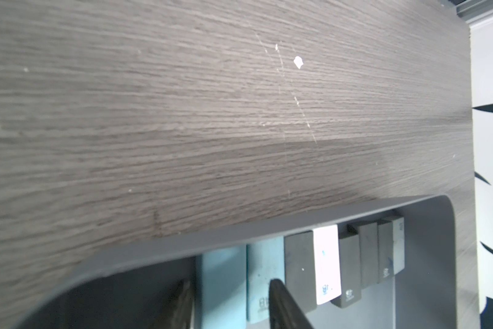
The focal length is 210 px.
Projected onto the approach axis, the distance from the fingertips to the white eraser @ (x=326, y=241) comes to 3.2cm.
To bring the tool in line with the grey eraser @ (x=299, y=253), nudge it right.
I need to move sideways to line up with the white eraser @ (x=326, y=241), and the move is 6.0cm to the right.
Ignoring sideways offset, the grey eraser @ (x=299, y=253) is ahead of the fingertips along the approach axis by 2.0cm.
